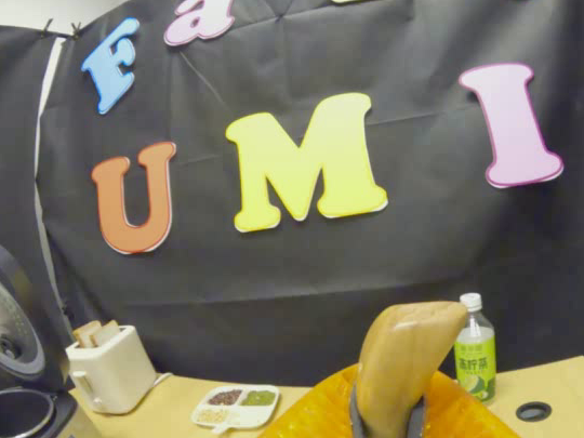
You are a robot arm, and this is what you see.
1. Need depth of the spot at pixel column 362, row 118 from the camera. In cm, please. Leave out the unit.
73.9
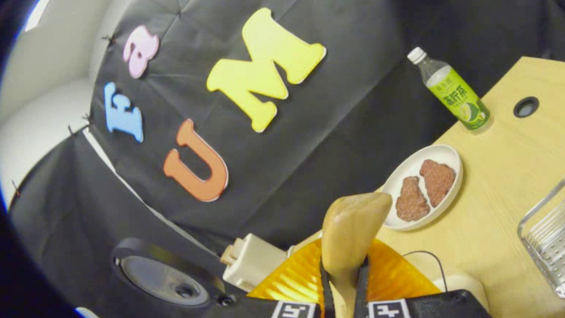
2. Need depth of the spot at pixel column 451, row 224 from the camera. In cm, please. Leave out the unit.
27.7
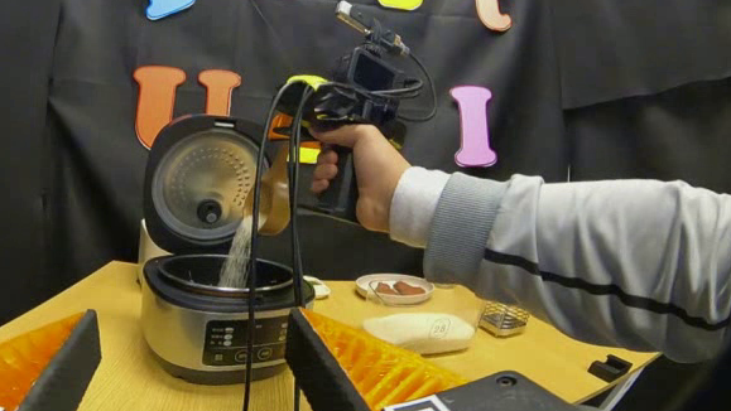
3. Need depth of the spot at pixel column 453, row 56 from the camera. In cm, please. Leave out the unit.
136.8
